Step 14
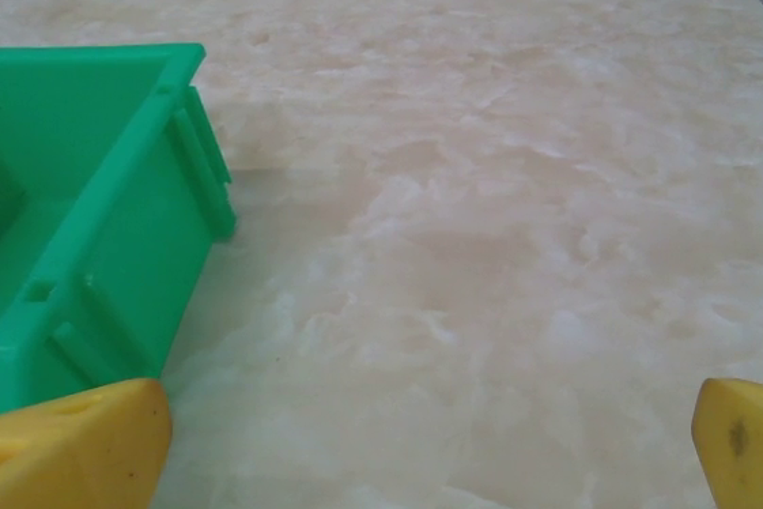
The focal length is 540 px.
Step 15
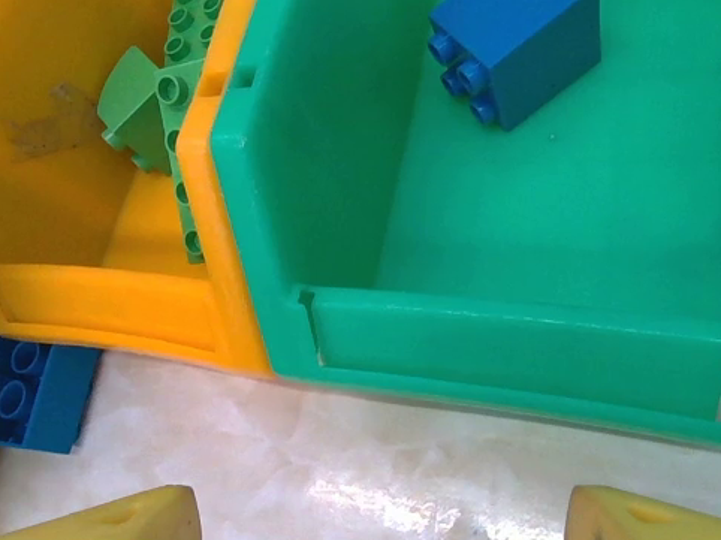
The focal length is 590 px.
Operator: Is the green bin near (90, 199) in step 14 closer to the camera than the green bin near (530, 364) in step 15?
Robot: no
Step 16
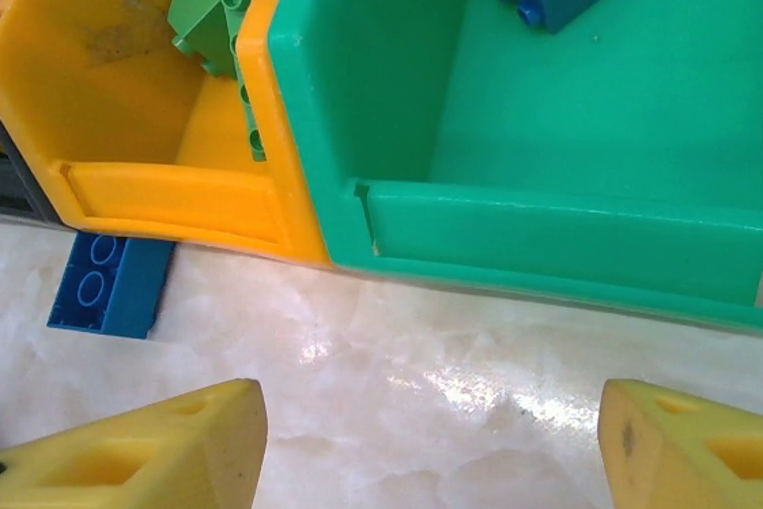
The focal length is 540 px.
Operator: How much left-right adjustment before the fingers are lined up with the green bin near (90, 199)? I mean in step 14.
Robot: left: 9.8 centimetres
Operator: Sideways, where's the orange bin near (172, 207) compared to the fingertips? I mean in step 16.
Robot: left: 8.4 centimetres
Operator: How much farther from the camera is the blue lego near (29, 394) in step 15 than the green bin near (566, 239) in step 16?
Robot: 8.4 centimetres
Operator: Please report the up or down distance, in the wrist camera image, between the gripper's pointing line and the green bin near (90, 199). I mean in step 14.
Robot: up: 0.7 centimetres
